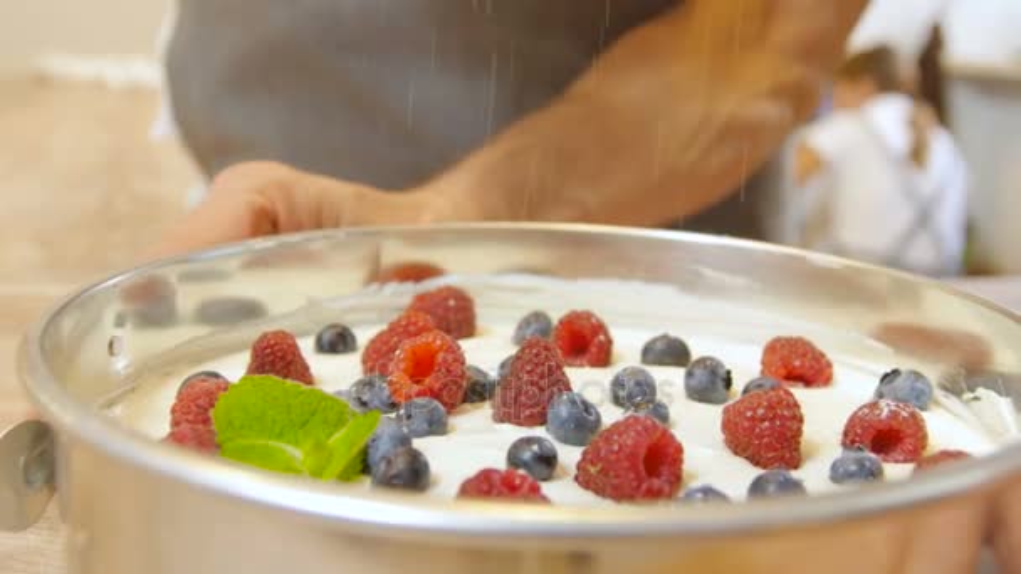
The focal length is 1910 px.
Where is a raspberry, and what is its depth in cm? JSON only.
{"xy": [632, 462], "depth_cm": 39.4}
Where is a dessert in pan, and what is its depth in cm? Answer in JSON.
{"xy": [566, 400], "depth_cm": 43.4}
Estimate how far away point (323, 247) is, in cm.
52.3
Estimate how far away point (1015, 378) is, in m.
0.462
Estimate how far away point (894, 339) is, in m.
0.509
